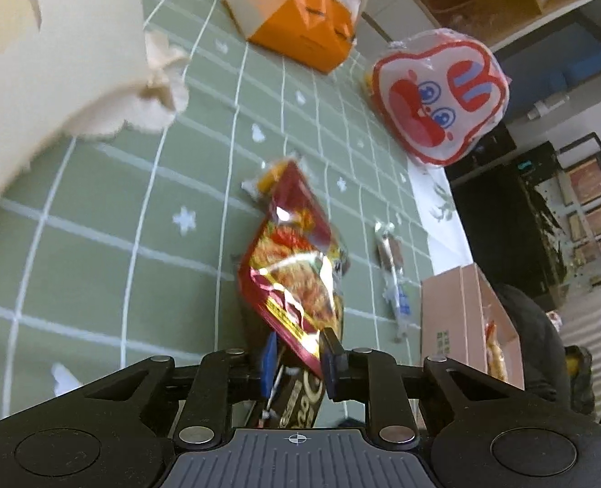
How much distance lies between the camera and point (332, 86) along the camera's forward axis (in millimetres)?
411

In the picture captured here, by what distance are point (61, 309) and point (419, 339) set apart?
1.016 feet

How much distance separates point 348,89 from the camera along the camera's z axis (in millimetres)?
451

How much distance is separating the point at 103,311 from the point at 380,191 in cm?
32.2

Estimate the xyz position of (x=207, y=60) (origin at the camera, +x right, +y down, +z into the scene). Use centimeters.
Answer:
(-7.8, -15.6, 25.0)

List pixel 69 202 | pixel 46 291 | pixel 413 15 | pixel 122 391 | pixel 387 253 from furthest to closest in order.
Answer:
pixel 413 15, pixel 387 253, pixel 69 202, pixel 46 291, pixel 122 391

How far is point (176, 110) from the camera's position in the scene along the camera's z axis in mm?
203

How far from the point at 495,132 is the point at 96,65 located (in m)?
2.54

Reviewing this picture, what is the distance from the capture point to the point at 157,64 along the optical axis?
0.19 m

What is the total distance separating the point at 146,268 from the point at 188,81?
0.15 meters

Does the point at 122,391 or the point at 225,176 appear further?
the point at 225,176

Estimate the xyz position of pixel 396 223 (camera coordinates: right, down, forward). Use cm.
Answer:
(11.0, -2.3, 37.8)

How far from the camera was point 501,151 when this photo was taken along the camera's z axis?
2035 millimetres

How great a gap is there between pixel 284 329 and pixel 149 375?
0.08 meters

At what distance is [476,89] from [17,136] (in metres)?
0.54

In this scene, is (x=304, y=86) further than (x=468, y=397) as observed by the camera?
Yes

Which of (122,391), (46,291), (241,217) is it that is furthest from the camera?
(241,217)

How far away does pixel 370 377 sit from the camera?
0.278 feet

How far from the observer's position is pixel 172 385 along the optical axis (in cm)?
8.5

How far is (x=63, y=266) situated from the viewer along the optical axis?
0.12 meters

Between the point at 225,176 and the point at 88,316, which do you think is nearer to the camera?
the point at 88,316

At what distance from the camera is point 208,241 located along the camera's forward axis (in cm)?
18.8

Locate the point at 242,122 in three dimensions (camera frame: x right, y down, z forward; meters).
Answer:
(-0.045, -0.095, 0.251)
